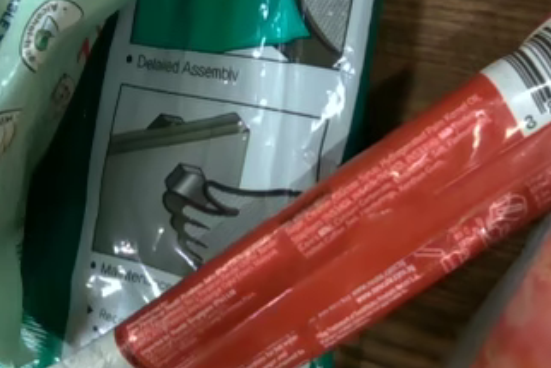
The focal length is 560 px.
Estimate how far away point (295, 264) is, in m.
0.102
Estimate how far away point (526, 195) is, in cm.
9.6
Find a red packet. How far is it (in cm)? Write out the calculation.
Pixel: (416, 211)
Edge pixels: (346, 164), (425, 287)
Apparent size = √((425 - 346)² + (287 - 164)²) = 146 px
Physical size ≈ 2.7 cm
Depth = focal length × physical size / apparent size = 560 × 2.7 / 146 = 10.4 cm
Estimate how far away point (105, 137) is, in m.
0.124
